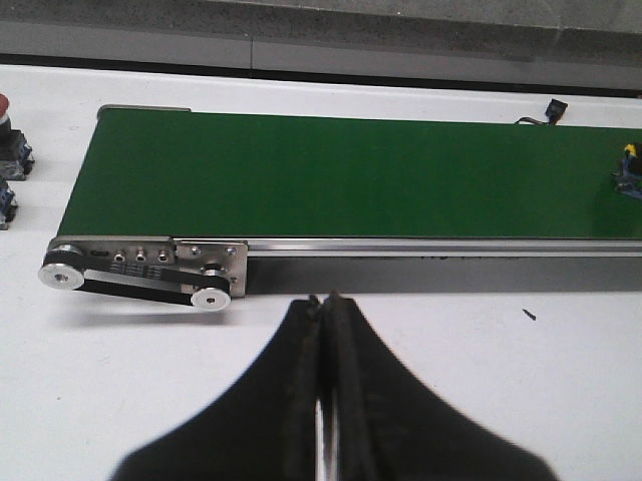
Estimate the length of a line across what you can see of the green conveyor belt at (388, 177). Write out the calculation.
Actual size ≈ 44.6 cm
Endpoints: (80, 172), (612, 181)
Size in the image = sqrt((612 - 80)^2 + (181 - 172)^2) = 532 px
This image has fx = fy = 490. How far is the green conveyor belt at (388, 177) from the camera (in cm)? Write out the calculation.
Depth = focal length * actual size / size in the image = 490 * 44.6 / 532 = 41.1 cm
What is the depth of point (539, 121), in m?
0.61
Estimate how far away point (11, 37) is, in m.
0.56
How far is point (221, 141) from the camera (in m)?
0.42
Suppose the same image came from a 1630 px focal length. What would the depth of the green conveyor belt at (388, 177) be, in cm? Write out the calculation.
Depth = focal length * actual size / size in the image = 1630 * 44.6 / 532 = 136.7 cm
